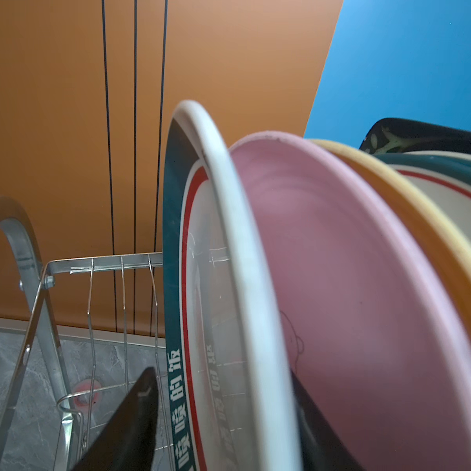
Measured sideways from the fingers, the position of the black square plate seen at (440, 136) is 14.4cm to the right.
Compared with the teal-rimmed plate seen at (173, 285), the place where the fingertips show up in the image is lower.
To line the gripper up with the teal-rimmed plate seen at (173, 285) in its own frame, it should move 3.4cm to the left and 5.2cm down.
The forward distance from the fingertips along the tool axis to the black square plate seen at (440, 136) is 11.0cm.
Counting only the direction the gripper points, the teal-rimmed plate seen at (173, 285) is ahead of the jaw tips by 11.5cm.
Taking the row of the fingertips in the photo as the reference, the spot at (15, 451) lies below it.
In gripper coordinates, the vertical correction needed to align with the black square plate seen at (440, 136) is 6.0cm up.
